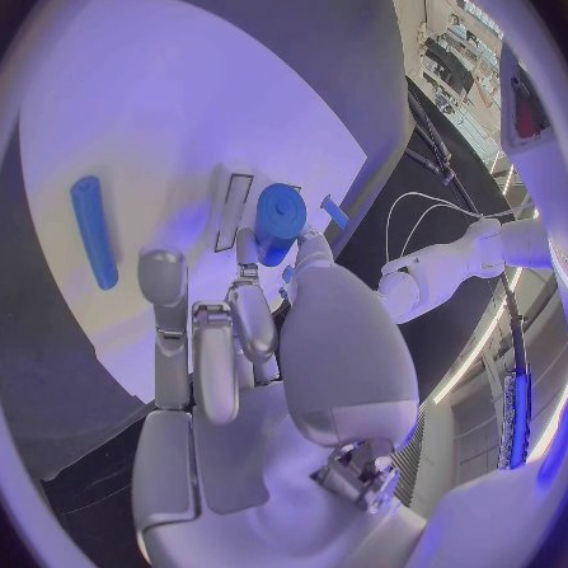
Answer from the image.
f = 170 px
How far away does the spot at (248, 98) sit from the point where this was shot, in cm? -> 7.7
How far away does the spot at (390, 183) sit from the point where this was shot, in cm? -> 54.8
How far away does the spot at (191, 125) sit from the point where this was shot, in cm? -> 6.6
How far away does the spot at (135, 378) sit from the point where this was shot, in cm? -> 15.9
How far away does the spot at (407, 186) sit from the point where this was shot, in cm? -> 51.5
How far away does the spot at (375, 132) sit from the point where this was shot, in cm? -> 21.9
